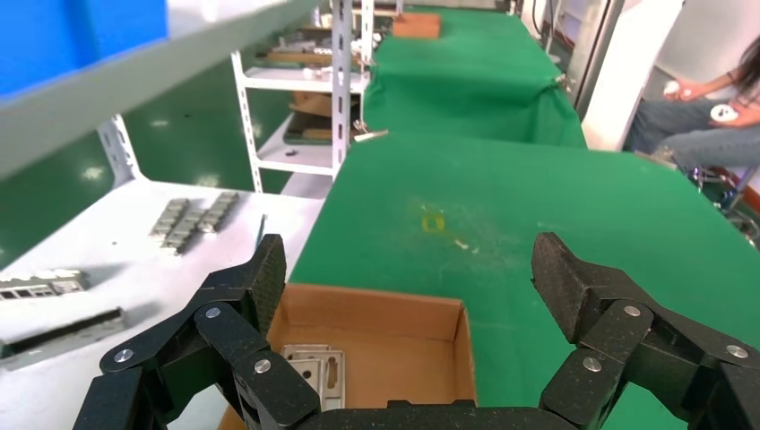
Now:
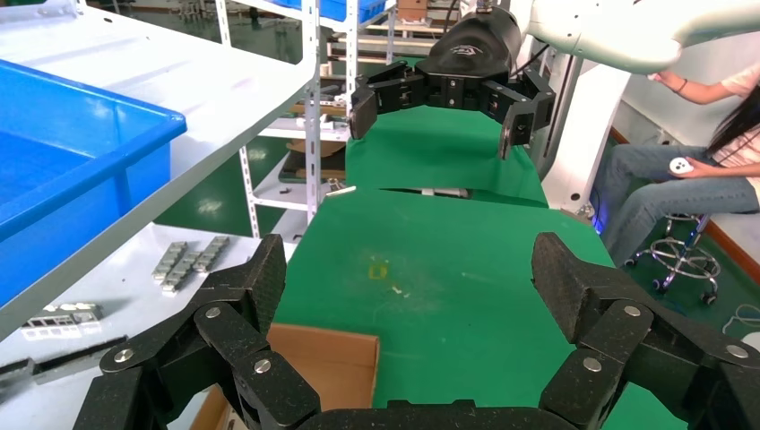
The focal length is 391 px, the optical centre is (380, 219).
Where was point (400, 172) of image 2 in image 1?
[423, 125]
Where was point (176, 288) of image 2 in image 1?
[179, 251]
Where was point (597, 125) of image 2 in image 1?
[635, 73]
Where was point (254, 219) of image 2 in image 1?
[259, 183]
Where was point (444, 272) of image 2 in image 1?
[514, 223]
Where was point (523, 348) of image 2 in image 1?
hidden
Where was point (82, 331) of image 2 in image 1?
[65, 303]
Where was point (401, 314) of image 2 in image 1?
[474, 274]
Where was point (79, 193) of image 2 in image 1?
out of view
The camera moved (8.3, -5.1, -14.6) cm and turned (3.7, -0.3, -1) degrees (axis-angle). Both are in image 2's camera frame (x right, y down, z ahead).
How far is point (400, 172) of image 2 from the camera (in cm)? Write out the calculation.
Same point in image 1: (423, 125)
Lens distortion: small
Corrected for the turn = (423, 125) rotated by (-3.7, 0.3, 1) degrees = (426, 152)
Parallax in x = 426 - 400 = 26 px
Pixels from centre = 426 - 380 = 46 px
Depth = (focal length * move right - pixels from centre * move ahead) / parallax = (391 * 8.3 - 46 * (-14.6)) / 26 = (3245.3 - (-671.6)) / 26 = 3916.9 / 26 = 150.7 cm
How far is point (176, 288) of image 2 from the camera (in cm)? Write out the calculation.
Same point in image 1: (179, 251)
Lens distortion: small
Corrected for the turn = (179, 251) rotated by (-3.7, 0.3, 1) degrees = (179, 273)
Parallax in y = 273 - 288 = -15 px
Pixels from centre = 273 - 219 = 54 px
Depth = (focal length * move down - pixels from centre * move ahead) / parallax = (391 * (-5.1) - 54 * (-14.6)) / (-15) = (-1994.1 - (-788.4)) / (-15) = -1205.7 / (-15) = 80.4 cm
